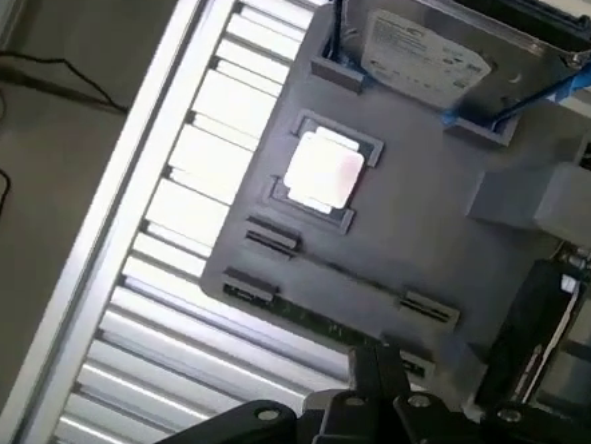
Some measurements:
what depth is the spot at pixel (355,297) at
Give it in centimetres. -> 34.5
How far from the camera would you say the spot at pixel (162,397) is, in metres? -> 0.371
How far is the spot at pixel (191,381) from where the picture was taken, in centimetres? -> 36.8
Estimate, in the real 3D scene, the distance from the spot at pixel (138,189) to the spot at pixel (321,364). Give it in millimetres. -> 171
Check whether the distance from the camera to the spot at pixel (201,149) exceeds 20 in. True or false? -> False.
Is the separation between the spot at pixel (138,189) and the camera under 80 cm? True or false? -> True.
